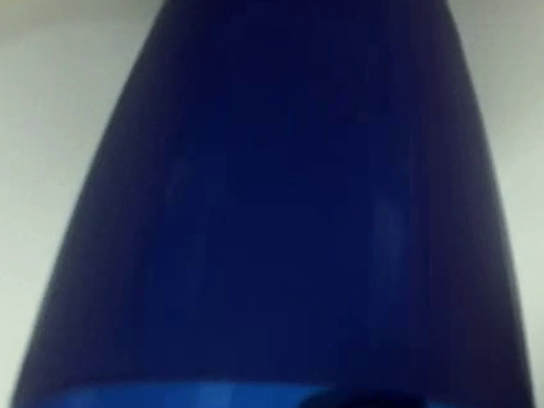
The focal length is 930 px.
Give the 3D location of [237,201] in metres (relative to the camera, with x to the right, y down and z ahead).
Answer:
(-0.004, 0.000, 0.124)

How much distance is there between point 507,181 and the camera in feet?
0.658

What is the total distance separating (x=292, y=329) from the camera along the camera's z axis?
0.115 m

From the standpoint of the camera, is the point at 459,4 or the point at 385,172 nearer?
the point at 385,172

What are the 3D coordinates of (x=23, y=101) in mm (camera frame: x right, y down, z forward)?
(-51, -21, 206)

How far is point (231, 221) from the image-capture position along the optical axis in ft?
0.403

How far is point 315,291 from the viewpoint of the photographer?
117 mm

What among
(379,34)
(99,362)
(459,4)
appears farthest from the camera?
(459,4)

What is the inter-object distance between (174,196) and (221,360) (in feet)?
0.085

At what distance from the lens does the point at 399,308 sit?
118mm

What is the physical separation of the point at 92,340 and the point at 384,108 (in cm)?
5.1

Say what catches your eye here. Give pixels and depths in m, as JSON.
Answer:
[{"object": "dark blue cup", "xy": [281, 174], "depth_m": 0.126}]

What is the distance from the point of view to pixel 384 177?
5.05 inches

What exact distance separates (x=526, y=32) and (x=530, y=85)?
0.45 inches

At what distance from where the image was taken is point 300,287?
0.384 ft

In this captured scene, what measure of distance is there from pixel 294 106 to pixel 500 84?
0.073 m

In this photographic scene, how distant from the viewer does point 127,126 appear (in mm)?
146

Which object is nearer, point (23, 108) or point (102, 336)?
point (102, 336)
